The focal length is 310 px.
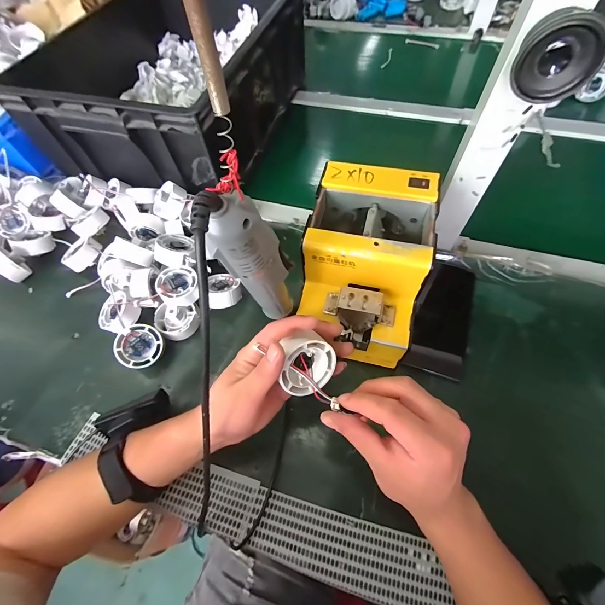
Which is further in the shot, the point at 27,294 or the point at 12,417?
the point at 27,294

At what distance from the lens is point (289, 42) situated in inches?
23.74

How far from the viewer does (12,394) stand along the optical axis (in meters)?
0.398

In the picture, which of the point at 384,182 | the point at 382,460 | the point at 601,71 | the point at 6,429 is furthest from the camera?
the point at 601,71

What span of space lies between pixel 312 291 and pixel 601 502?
0.392 meters

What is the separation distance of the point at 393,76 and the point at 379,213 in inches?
36.36

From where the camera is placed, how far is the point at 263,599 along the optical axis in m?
0.383

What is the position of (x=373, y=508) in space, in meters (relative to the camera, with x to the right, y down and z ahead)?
(0.072, 0.207, 0.314)

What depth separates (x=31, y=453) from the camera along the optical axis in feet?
1.192

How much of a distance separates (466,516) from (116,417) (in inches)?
13.27

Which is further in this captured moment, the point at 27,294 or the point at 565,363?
the point at 27,294

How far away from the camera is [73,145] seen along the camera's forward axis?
1.612ft

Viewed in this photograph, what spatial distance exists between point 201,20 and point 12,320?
0.533m

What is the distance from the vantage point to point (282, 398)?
1.017 ft

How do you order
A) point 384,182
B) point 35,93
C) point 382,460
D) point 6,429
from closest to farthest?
point 382,460
point 384,182
point 6,429
point 35,93

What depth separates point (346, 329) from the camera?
13.13 inches

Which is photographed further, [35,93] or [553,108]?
[553,108]

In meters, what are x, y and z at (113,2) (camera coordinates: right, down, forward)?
(-0.358, -0.569, 0.591)

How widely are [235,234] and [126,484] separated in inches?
9.77

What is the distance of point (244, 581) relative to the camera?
0.388 m

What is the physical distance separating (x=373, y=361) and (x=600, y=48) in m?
0.311

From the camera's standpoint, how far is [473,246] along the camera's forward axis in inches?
18.13

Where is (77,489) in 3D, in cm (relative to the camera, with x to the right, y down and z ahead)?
(-21.4, 17.8, 29.6)
